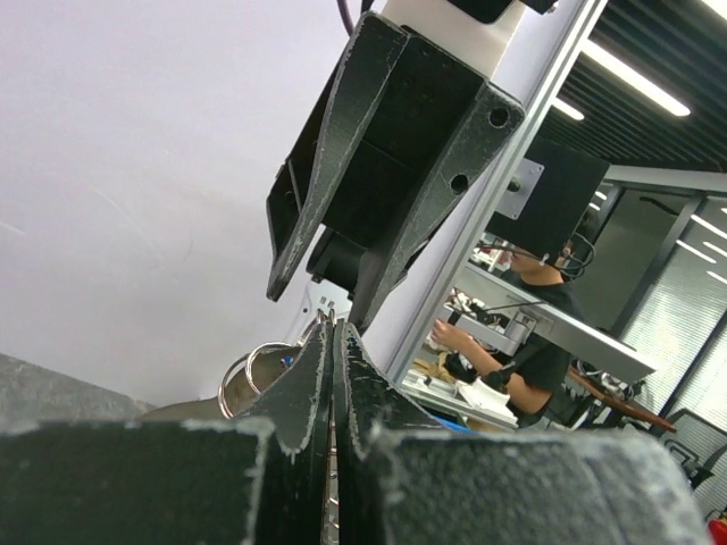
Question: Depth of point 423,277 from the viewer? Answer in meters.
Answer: 0.858 m

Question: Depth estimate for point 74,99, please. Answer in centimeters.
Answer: 67.5 cm

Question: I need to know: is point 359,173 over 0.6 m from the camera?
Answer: No

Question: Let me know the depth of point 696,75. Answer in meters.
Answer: 3.222 m

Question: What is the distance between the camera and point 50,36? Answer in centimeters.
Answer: 64.9 cm

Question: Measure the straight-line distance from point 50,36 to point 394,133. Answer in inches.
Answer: 26.1 in

